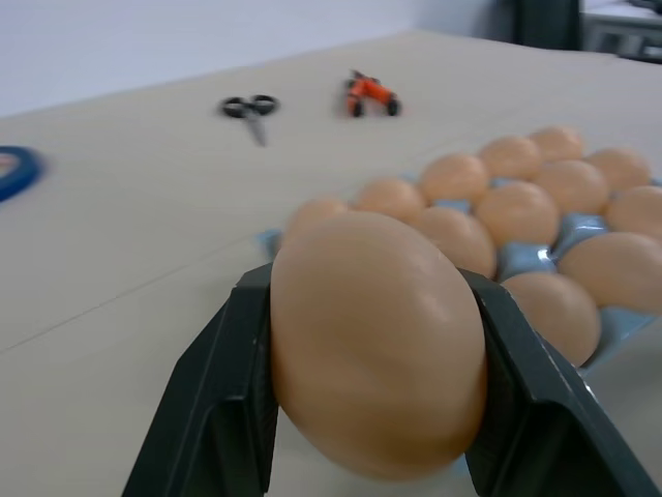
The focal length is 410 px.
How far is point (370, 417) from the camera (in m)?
0.062
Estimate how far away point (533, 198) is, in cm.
17.1
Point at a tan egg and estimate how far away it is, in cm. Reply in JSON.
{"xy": [378, 339], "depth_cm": 6.3}
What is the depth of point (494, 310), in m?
0.072
